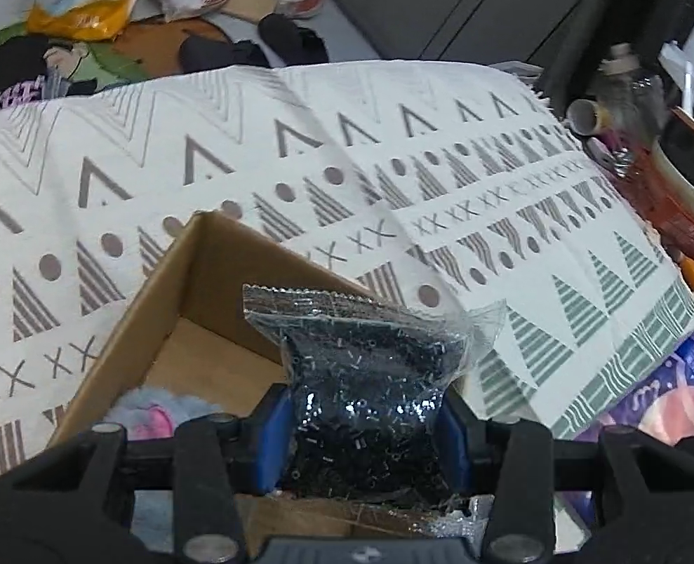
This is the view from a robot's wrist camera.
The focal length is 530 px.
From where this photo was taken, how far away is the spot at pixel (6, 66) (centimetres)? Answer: Estimated at 69.9 cm.
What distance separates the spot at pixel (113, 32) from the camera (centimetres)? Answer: Its depth is about 96.7 cm.
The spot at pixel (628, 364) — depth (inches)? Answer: Estimated at 17.8 in.
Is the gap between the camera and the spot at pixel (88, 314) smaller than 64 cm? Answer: yes
